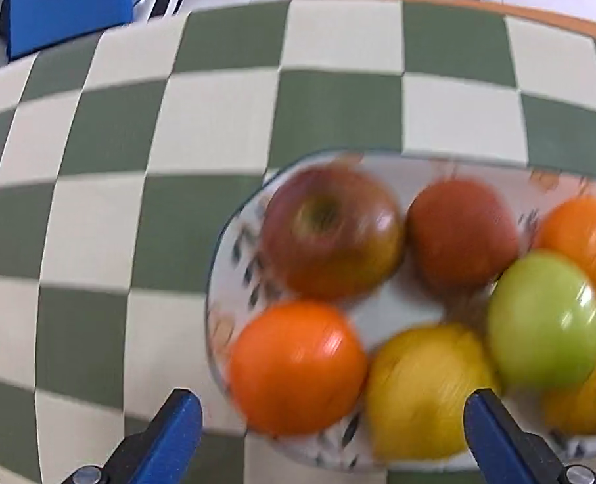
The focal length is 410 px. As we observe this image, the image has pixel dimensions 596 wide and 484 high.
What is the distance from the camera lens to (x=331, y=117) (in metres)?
0.235

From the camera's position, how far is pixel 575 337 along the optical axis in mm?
122

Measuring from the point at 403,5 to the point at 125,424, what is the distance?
13.16 inches

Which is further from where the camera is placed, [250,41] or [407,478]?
[250,41]

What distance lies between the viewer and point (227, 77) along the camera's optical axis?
0.820 ft

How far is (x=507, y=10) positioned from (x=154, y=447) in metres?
0.349

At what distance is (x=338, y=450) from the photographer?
0.567ft

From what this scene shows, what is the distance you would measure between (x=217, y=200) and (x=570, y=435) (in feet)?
0.784

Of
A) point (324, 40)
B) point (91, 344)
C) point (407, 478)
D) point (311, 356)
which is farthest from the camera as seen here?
point (324, 40)

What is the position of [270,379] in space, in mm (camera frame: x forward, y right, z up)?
(147, -11, -52)

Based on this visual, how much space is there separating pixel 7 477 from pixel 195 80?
1.076ft

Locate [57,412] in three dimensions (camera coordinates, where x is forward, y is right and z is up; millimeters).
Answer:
(218, -164, -108)

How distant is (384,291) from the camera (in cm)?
20.2

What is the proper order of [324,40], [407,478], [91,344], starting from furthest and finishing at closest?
[324,40]
[91,344]
[407,478]

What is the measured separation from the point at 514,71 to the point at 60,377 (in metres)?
0.366

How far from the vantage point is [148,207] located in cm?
23.7

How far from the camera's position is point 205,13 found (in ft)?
0.875

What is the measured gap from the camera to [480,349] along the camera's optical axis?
14.6 cm

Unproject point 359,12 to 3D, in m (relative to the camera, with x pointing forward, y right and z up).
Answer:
(0.251, 0.040, 0.164)

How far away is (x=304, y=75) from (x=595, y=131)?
0.201 m

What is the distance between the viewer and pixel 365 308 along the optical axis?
0.201 meters

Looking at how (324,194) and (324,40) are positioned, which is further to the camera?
(324,40)

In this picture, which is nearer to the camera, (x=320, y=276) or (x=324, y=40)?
(x=320, y=276)
